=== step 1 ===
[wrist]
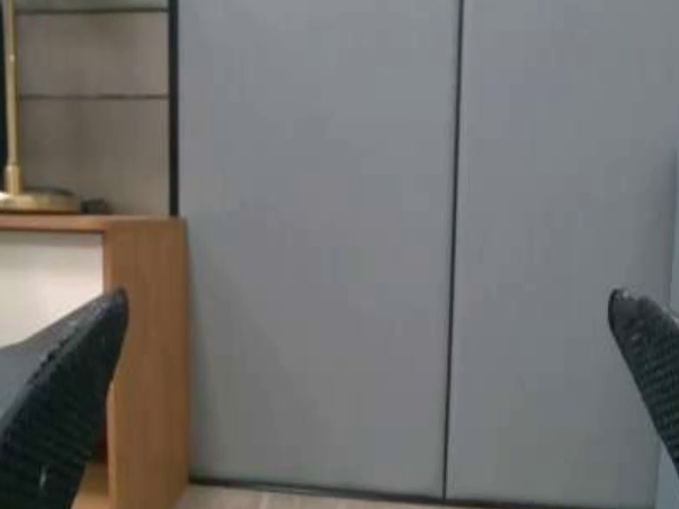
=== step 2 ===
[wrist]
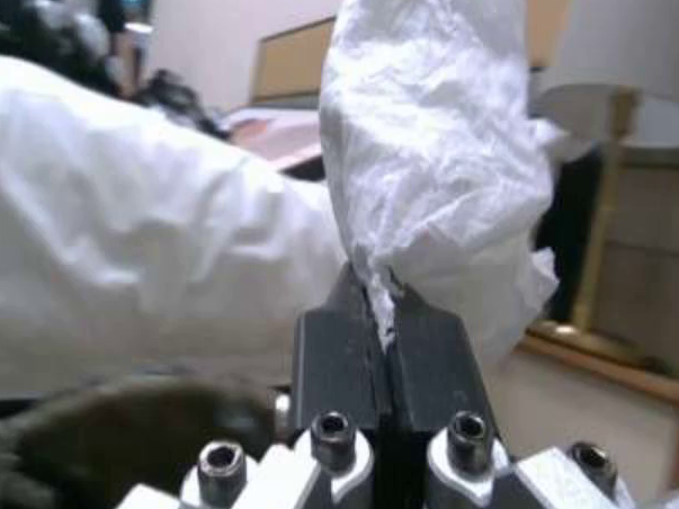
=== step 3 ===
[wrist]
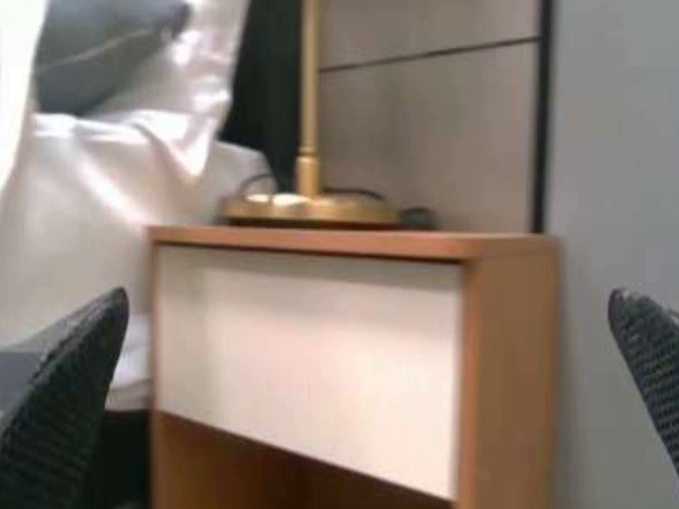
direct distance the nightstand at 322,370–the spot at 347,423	4.2 cm
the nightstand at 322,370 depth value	49.2 cm
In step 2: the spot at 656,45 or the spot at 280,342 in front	the spot at 280,342
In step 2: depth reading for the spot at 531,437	92.4 cm
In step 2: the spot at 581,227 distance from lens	121.1 cm
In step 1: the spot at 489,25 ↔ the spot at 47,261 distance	80.2 cm
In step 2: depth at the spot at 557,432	88.4 cm
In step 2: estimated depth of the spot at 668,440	75.5 cm
